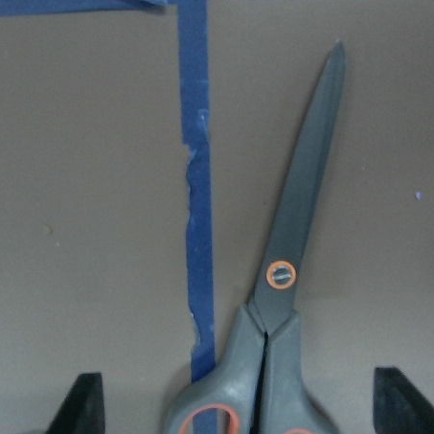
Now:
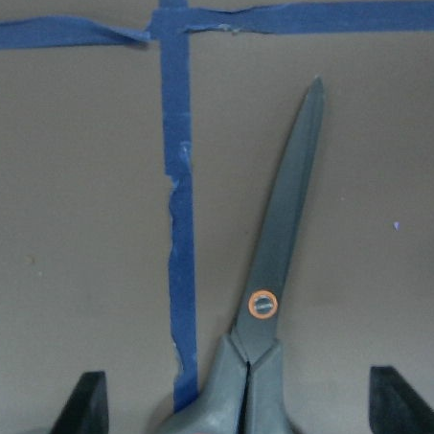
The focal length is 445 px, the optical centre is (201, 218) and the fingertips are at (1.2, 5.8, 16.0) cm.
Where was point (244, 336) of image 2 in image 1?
[262, 306]
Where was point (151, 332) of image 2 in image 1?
[168, 303]
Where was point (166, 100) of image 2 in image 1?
[183, 66]
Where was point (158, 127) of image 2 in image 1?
[175, 95]
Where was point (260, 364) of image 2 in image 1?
[277, 335]
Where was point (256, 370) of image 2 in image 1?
[273, 340]
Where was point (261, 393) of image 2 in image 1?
[278, 363]
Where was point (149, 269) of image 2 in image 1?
[167, 239]
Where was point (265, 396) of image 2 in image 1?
[283, 366]
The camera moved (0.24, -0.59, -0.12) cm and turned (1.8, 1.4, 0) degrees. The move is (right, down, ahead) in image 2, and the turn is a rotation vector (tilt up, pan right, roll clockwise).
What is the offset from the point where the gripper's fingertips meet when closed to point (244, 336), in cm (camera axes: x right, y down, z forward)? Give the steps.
Same point in image 1: (262, 306)
Lens distortion: small
Corrected for the turn = (262, 306) rotated by (-1.8, -1.4, 0) degrees = (251, 320)
Disparity in y = 320 − 336 = -16 px
Pixels from centre = 320 − 218 = 102 px
Depth = (focal length × move down − pixels from centre × move ahead) ÷ disparity = (445 × (-0.59) − 102 × (-0.12)) ÷ (-16) = (-262.55 − (-12.24)) ÷ (-16) = -250.31 ÷ (-16) = 15.6 cm
Right of the camera = (x − centre x) × depth ÷ focal length = (244 − 201) × 15.6 ÷ 445 = 1.5 cm
Down from the camera = (y − centre y) × depth ÷ focal length = (336 − 218) × 15.6 ÷ 445 = 4.1 cm
Offset = (right, down, depth) − fingertips = (1.5, 4.1, 15.6) − (1.2, 5.8, 16.0) = (0.3, -1.7, -0.4) cm
Between the fingers? maybe
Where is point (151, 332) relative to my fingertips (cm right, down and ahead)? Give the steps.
Same point in image 1: (168, 303)
Lens distortion: small
Corrected for the turn = (168, 303) rotated by (-1.8, -1.4, 0) degrees = (157, 318)
Disparity in y = 318 − 332 = -14 px
Pixels from centre = 318 − 218 = 100 px
Depth = (focal length × move down − pixels from centre × move ahead) ÷ disparity = (445 × (-0.59) − 100 × (-0.12)) ÷ (-14) = (-262.55 − (-12)) ÷ (-14) = -250.55 ÷ (-14) = 17.9 cm
Right of the camera = (x − centre x) × depth ÷ focal length = (151 − 201) × 17.9 ÷ 445 = -2.0 cm
Down from the camera = (y − centre y) × depth ÷ focal length = (332 − 218) × 17.9 ÷ 445 = 4.6 cm
Offset = (right, down, depth) − fingertips = (-2.0, 4.6, 17.9) − (1.2, 5.8, 16.0) = (-3.2, -1.2, 1.9) cm
Between the fingers? no
